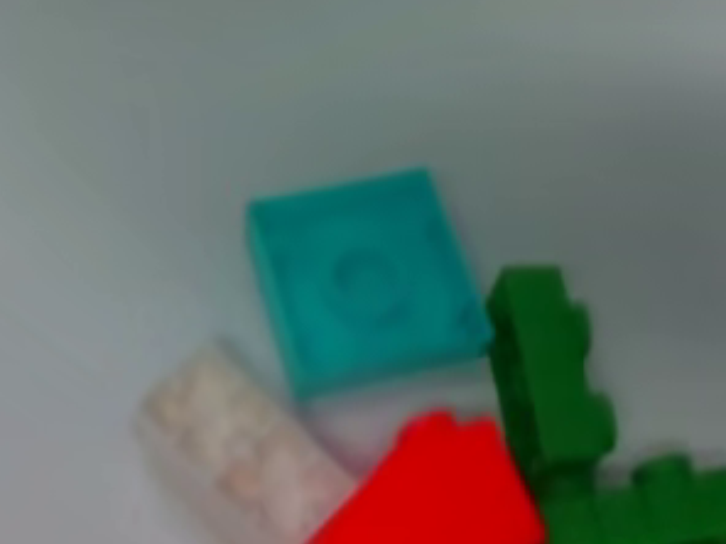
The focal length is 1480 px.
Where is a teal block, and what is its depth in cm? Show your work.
Position in the image: (366, 275)
Edges: (265, 304), (465, 255)
Span in the image = sqrt((465 - 265)**2 + (304 - 255)**2) = 206 px
Physical span ~ 3.3 cm
Distance from the camera = focal length * physical span / span in the image = 1480 * 3.3 / 206 = 23.7 cm
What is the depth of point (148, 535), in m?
0.215
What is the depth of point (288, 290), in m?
0.228
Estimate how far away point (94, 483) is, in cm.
21.9
